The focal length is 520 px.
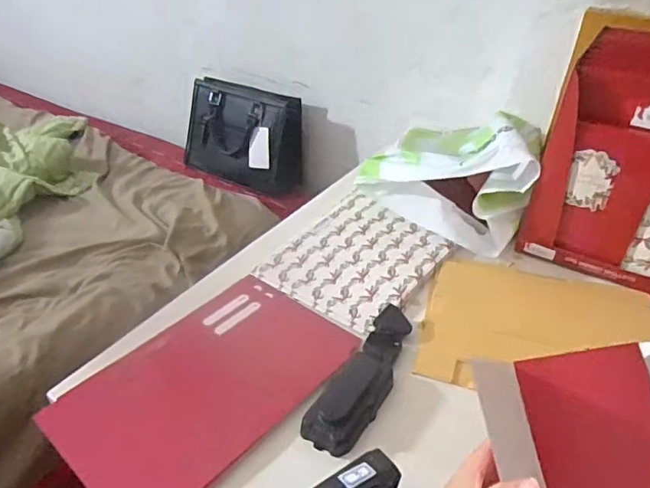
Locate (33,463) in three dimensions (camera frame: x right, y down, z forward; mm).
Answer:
(-375, 282, 639)

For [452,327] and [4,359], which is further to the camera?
[4,359]

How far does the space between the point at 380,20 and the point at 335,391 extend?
2.459 feet

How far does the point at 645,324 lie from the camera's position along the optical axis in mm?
582

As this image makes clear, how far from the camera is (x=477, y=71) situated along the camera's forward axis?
0.895m

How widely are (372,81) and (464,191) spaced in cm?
41.7

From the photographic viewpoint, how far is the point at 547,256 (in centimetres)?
68.7

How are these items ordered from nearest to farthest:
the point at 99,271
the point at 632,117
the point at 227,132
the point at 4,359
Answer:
the point at 632,117 → the point at 4,359 → the point at 99,271 → the point at 227,132

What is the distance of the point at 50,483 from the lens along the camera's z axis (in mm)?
672

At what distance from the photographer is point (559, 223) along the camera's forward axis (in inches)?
25.90

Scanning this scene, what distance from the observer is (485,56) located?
87.9cm

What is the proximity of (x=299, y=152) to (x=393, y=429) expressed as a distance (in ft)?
2.444

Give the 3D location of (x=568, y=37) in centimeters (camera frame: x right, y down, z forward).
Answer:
(35.3, -29.9, 77.8)

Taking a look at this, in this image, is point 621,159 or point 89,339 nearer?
point 621,159

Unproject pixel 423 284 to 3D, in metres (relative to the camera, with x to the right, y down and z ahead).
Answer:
(0.120, 0.050, 0.639)

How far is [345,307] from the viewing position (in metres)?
0.598

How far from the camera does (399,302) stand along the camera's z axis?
23.68 inches

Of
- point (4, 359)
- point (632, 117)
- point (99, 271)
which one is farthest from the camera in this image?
point (99, 271)

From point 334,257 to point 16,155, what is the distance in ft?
2.540

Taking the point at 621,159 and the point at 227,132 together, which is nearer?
the point at 621,159

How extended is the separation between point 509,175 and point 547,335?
241mm

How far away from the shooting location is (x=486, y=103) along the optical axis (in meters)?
0.897

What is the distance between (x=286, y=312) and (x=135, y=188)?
1.870 ft
